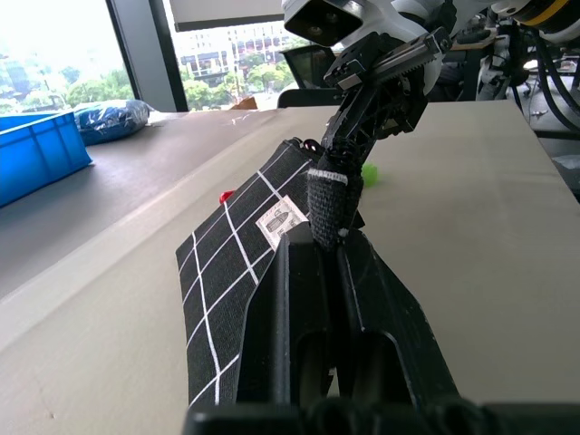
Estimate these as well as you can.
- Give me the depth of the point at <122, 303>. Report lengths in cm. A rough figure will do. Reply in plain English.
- The distance between the lens and the point at <122, 303> is 24 centimetres.
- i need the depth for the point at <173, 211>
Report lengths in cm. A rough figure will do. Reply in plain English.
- Relative to the camera, the point at <173, 211> sits at a depth of 35 centimetres.
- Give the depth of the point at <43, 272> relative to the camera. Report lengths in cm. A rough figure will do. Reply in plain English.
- From the lens, the point at <43, 272> is about 28 centimetres away.
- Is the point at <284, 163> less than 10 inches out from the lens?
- Yep.
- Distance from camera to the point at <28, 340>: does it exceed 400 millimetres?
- Nope.
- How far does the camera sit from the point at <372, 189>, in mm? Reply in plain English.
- The point at <372, 189> appears at a camera distance of 331 millimetres.
